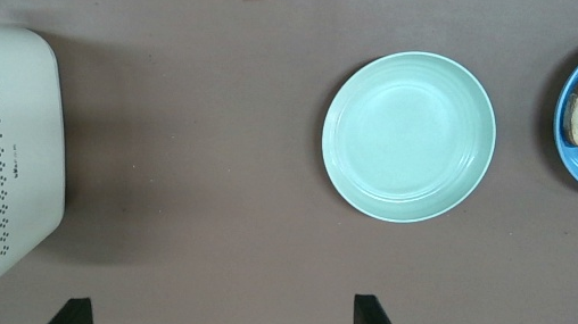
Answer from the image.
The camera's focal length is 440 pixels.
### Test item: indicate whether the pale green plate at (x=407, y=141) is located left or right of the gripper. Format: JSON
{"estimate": "right"}

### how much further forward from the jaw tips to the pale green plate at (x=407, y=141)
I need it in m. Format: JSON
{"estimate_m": 0.358}

